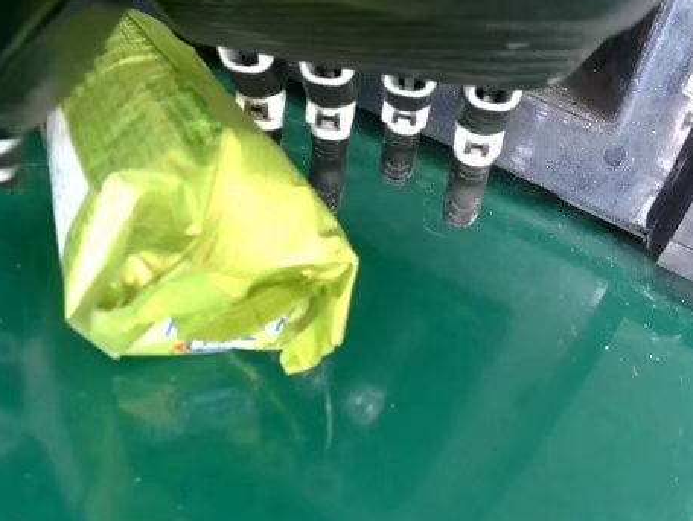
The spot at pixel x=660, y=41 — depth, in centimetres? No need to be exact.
Close to 19 centimetres.
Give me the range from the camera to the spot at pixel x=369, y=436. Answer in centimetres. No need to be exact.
11 centimetres, roughly.
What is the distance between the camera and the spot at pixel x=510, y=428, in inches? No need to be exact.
5 inches from the camera.
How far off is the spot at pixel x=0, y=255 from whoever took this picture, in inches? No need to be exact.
5 inches, roughly.
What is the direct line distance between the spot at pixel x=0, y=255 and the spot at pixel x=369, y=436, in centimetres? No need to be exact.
Roughly 9 centimetres.
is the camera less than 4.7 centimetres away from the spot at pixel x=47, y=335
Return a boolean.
false
